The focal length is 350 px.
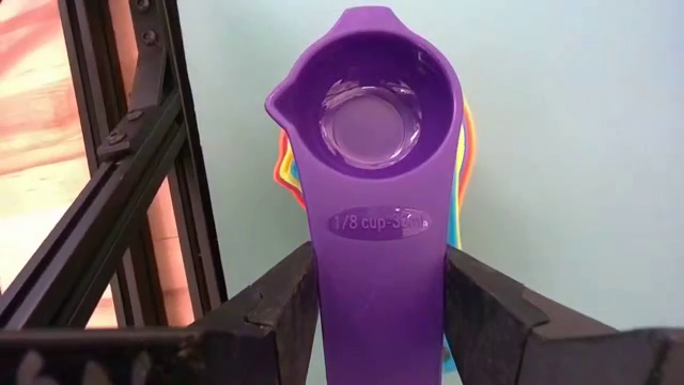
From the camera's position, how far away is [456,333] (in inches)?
3.41

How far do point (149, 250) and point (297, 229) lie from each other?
0.360ft

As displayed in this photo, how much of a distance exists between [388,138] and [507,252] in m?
0.130

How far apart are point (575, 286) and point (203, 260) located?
0.721 ft

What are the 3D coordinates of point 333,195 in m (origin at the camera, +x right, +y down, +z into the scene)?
(-0.003, 0.000, 0.093)

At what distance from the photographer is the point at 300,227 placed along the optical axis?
8.55 inches

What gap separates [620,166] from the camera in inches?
7.16

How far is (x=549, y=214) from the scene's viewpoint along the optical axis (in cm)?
19.0

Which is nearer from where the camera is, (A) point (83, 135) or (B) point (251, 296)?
(B) point (251, 296)

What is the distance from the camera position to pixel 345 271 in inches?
3.74

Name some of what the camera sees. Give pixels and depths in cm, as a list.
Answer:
- purple measuring cup (376,139): 10.5 cm
- black frame rail (160,160): 18.8 cm

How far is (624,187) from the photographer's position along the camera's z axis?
0.182 metres

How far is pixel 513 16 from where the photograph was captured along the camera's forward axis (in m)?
0.187

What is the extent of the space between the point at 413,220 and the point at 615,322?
0.172 metres

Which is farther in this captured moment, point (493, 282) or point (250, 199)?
point (250, 199)

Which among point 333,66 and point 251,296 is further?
point 333,66

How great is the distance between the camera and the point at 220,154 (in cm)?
22.3

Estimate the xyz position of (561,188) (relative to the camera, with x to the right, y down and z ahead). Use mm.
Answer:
(119, -4, 188)
